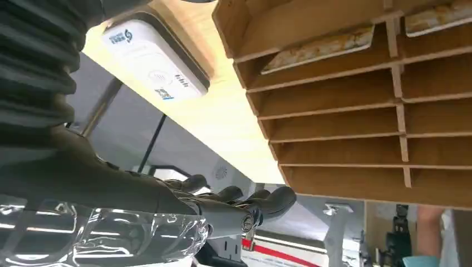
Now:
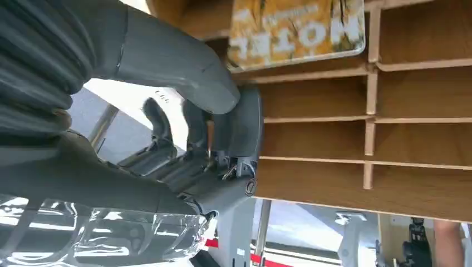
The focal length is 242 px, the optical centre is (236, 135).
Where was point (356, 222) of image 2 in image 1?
[343, 213]
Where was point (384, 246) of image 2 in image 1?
[368, 236]
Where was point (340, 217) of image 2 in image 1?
[328, 208]
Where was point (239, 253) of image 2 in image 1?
[231, 236]
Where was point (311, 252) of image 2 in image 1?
[298, 241]
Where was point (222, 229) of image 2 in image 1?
hidden
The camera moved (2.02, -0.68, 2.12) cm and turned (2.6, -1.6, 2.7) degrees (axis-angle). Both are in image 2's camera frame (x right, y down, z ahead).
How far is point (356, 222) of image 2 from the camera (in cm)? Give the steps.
Same point in image 1: (343, 213)
Lens distortion: small
With the camera's turn undone = (343, 213) rotated by (-2.6, 1.6, -2.7) degrees = (357, 221)
Disparity in x = 357 - 356 = 1 px, too small to triangulate
Depth by eye ≈ 320.5 cm
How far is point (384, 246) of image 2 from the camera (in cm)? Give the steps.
Same point in image 1: (368, 236)
Lens distortion: small
With the camera's turn undone = (368, 236) rotated by (-2.6, 1.6, -2.7) degrees = (385, 244)
Disparity in y = 244 - 246 = -2 px, too small to triangulate
Depth by eye ≈ 188.2 cm
